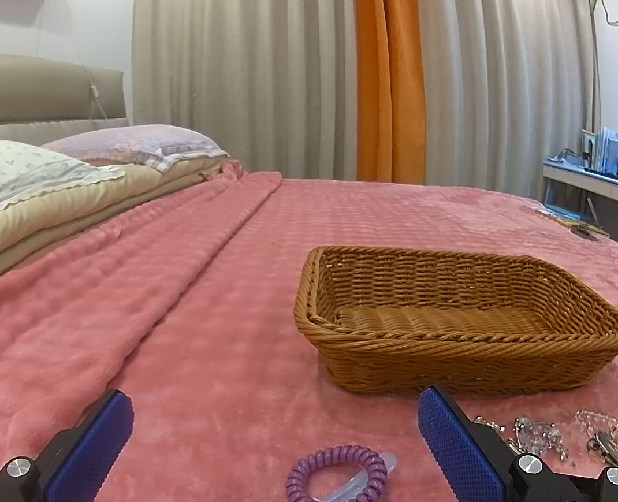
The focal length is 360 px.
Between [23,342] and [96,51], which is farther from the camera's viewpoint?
[96,51]

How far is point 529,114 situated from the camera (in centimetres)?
185.6

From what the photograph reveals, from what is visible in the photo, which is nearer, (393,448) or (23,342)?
(393,448)

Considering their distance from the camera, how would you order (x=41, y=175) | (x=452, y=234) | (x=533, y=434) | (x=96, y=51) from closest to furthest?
1. (x=533, y=434)
2. (x=41, y=175)
3. (x=452, y=234)
4. (x=96, y=51)

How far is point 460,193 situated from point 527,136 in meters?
1.152

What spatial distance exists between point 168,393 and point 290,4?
219.3cm

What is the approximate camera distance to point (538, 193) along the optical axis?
1999 millimetres

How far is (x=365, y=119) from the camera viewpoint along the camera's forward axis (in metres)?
1.956

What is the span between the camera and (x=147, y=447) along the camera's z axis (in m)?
0.174

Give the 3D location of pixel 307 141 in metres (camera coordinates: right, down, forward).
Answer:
(0.000, -0.639, 2.004)

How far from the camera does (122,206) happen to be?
24.56 inches

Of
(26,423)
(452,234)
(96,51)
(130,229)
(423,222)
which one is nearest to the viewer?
(26,423)

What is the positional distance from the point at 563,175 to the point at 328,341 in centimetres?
222.4

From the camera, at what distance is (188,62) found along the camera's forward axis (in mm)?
1892

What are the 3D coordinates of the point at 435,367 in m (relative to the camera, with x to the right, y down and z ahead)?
(0.084, 0.074, 0.214)

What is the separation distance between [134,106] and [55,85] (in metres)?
1.036

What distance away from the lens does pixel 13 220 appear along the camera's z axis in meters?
0.343

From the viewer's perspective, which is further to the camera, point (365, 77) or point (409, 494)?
point (365, 77)

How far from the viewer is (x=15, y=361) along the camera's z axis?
0.698 ft

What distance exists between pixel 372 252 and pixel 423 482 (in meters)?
0.243

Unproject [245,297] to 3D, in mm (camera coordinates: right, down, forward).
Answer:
(-69, 51, 384)

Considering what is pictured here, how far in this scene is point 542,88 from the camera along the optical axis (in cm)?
179.4

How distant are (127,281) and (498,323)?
1.371 ft
